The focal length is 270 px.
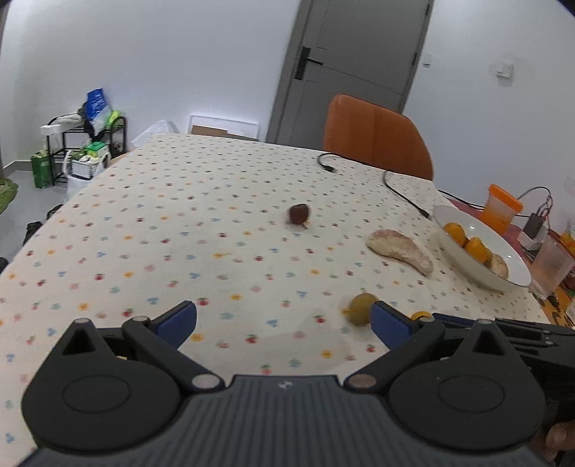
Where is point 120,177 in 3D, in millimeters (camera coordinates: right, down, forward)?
(-221, -84, 302)

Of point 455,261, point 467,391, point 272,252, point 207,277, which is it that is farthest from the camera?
point 455,261

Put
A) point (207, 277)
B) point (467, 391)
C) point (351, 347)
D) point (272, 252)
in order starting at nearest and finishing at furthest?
point (467, 391) → point (351, 347) → point (207, 277) → point (272, 252)

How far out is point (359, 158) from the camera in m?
0.719

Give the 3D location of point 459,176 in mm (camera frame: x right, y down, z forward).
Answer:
(859, -313, 1089)

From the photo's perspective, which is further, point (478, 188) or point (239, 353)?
point (478, 188)

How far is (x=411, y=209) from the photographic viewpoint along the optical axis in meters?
0.432

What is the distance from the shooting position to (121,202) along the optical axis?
0.258 m

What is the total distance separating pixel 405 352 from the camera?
7.1 cm

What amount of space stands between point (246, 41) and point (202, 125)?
617 millimetres

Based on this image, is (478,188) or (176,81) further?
(176,81)

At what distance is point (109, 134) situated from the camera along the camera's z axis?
1336mm

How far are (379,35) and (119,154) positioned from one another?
1.902 meters

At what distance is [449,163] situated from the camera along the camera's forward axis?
45.84 inches

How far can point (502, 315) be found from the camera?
0.247m

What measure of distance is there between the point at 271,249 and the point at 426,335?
0.188m

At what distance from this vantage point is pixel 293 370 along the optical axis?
15.6 cm

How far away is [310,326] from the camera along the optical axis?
190 mm

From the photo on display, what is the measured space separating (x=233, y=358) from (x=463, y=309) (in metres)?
0.247

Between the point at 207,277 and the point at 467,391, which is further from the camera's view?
the point at 207,277

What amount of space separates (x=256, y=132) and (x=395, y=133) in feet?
3.513

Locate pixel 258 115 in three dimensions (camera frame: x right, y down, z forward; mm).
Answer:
(-170, -800, 1584)

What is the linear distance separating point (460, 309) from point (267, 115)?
164.0 cm
